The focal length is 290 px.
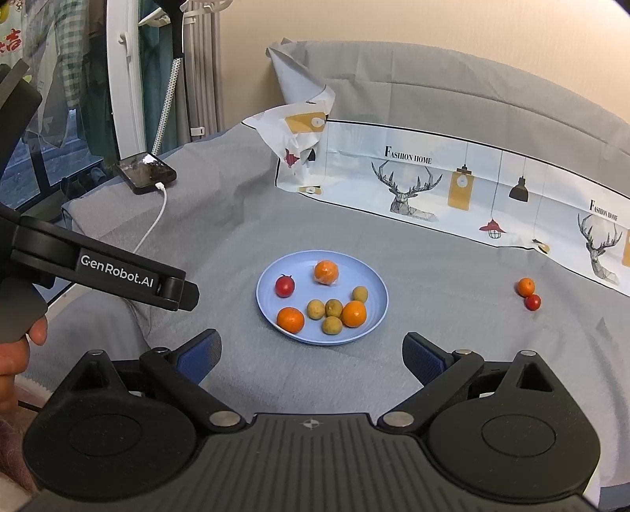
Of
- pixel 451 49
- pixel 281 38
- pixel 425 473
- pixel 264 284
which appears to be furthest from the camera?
pixel 281 38

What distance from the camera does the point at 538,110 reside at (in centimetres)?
49.9

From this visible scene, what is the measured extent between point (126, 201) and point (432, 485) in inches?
18.22

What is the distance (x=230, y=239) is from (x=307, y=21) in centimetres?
78.8

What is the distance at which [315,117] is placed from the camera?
70.1cm

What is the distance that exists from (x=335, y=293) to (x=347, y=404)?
18.2 centimetres

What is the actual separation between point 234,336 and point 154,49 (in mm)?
1014

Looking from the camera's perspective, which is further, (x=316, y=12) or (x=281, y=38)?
(x=281, y=38)

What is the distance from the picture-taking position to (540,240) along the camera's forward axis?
23.04 inches

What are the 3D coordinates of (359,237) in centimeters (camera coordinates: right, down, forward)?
(9.4, -5.6, 59.1)

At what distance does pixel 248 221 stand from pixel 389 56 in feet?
1.838

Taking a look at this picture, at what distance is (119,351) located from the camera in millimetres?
290

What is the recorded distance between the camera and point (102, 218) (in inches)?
13.01

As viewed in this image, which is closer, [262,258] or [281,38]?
[262,258]

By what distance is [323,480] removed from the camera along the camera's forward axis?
0.041 metres

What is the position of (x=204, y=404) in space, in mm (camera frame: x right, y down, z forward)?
(-26, 33, 61)

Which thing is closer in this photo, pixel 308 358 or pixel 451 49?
pixel 308 358

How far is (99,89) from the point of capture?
4.017 ft

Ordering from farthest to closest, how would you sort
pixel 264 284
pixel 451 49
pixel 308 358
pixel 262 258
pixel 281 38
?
pixel 281 38 → pixel 451 49 → pixel 262 258 → pixel 264 284 → pixel 308 358

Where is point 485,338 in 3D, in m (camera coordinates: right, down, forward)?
(0.261, 0.112, 0.381)

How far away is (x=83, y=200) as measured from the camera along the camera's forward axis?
33.1 centimetres

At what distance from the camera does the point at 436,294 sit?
46.1 cm

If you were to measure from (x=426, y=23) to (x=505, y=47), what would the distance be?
241mm
